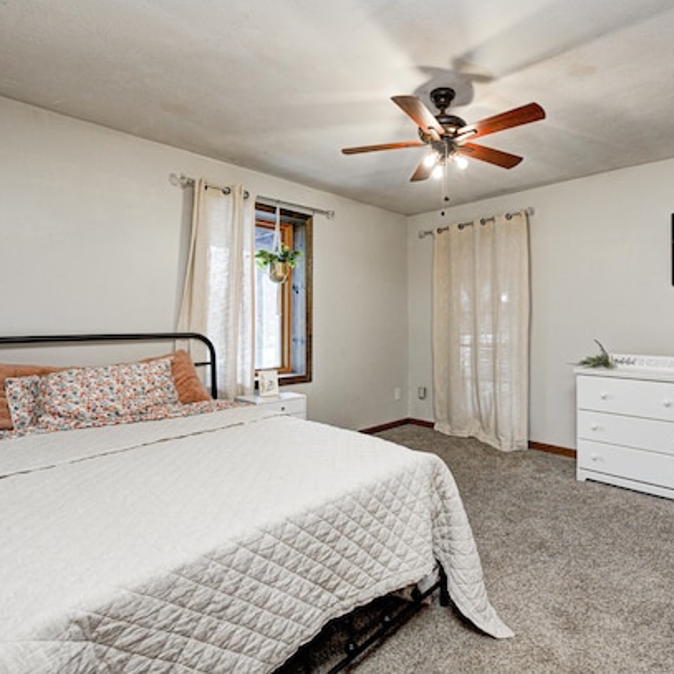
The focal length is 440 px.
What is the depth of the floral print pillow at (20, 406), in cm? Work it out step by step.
Opposite edges: (22, 376), (22, 430)
True size ≈ 26.8 cm
Size in the image = 430 - 376 = 54 px
Depth = focal length × true size / size in the image = 440 × 26.8 / 54 = 218.4 cm
